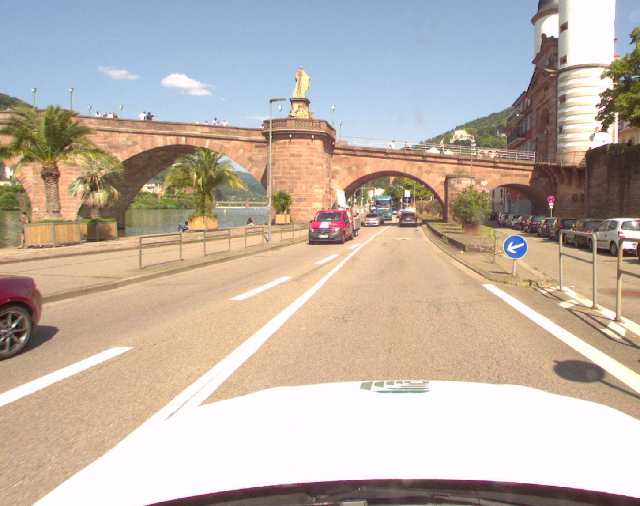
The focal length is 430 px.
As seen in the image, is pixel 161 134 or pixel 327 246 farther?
pixel 161 134

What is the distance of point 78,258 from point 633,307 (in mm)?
15675

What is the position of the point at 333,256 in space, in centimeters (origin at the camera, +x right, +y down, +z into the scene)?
(58, 12, 1628)

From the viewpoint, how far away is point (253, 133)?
44709 mm

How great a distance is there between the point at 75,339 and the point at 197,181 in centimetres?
2289

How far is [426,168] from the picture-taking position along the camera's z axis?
4122cm

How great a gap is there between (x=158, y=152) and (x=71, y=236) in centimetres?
3165

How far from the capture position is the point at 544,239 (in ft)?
81.4

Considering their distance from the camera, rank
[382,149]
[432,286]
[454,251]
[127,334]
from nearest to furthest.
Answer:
[127,334]
[432,286]
[454,251]
[382,149]

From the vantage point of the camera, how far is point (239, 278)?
11543 millimetres

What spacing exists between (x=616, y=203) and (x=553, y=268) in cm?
1377

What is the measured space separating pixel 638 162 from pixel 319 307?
20074 mm

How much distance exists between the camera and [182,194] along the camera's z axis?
30.6 metres

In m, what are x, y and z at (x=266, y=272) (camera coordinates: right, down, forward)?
(-1.41, 0.52, 12.47)

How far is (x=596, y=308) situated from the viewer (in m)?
6.41

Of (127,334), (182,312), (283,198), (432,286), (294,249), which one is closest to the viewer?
(127,334)

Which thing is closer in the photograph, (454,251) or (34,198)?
(454,251)

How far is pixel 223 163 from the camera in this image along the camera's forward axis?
96.3 ft

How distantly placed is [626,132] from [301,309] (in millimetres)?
72409

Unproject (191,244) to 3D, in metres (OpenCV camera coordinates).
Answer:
(-5.68, -0.42, 20.74)

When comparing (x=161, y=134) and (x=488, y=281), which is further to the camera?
(x=161, y=134)

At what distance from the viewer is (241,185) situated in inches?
1148

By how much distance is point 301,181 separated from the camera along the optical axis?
3896cm
